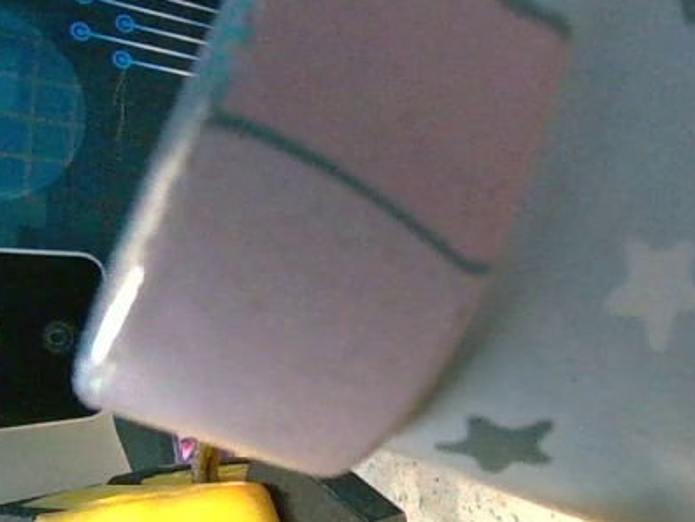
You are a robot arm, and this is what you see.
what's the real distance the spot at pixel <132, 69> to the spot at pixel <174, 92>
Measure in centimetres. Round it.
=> roughly 4 centimetres
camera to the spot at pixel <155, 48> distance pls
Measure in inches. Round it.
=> roughly 30 inches
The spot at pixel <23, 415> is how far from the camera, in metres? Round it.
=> roughly 0.17 metres
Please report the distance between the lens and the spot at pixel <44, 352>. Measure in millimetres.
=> roughly 173 millimetres
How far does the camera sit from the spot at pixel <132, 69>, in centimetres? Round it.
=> roughly 75 centimetres
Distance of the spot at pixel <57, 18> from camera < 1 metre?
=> yep
